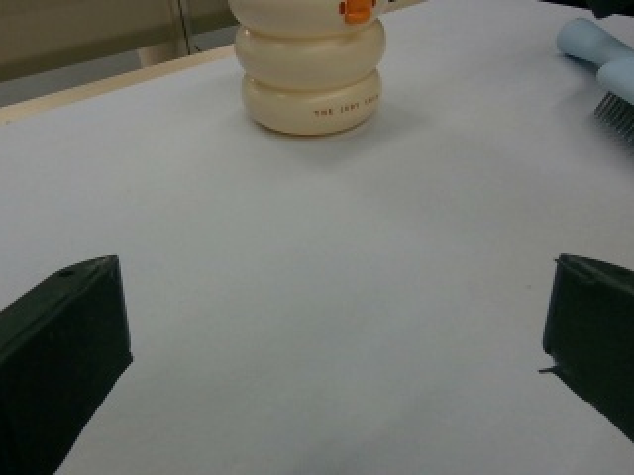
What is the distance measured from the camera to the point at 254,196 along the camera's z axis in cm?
25.3

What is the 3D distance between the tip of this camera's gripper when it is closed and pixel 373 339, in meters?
0.074

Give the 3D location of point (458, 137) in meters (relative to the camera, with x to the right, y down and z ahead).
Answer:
(0.098, -0.069, 0.301)

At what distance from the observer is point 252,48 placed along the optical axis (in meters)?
0.271

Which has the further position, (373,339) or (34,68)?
(34,68)

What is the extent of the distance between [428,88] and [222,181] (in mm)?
203

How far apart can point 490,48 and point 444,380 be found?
1.258 ft

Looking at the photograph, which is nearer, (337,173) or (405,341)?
(405,341)

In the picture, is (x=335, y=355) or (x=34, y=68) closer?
(x=335, y=355)

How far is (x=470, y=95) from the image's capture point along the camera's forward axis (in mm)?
351

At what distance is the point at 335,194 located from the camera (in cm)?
25.3

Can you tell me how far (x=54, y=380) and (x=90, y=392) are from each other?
0.010 m

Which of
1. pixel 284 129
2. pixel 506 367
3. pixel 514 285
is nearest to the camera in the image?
pixel 506 367

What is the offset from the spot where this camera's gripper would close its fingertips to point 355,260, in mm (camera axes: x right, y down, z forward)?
(13, 4, 98)

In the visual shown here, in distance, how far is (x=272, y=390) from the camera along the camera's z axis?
160 millimetres

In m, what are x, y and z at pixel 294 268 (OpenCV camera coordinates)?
(-0.011, 0.015, 0.208)

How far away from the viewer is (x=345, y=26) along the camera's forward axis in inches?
9.99

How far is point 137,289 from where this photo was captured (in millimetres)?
199

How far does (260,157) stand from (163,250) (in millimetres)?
99

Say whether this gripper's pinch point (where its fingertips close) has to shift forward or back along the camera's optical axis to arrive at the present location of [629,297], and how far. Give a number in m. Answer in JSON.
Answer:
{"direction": "back", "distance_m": 0.044}

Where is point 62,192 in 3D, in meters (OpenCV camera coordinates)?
(-0.157, -0.028, 0.258)

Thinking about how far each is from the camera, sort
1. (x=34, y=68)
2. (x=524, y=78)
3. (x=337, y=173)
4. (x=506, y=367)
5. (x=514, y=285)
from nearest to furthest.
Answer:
(x=506, y=367), (x=514, y=285), (x=337, y=173), (x=524, y=78), (x=34, y=68)

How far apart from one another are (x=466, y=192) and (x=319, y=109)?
0.350ft

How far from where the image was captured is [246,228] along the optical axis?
23.1 cm

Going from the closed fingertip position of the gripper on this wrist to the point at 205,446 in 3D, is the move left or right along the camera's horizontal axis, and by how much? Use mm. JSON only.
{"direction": "left", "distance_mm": 43}

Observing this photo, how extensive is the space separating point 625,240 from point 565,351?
0.570 feet

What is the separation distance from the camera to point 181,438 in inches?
5.78
